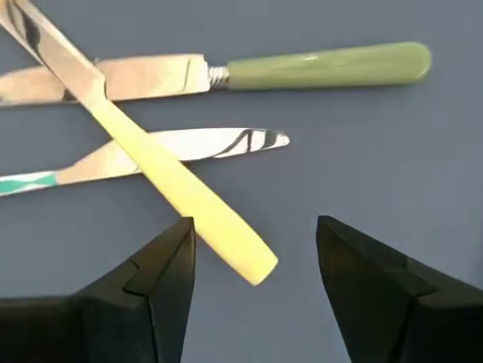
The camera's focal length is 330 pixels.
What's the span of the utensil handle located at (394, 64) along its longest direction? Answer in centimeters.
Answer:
10.0 cm, roughly.
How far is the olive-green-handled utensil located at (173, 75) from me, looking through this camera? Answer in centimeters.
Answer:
Looks like 15.9 cm.
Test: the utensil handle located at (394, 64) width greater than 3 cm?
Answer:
No
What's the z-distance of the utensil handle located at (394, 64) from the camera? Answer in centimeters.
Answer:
Looks like 16.5 cm.
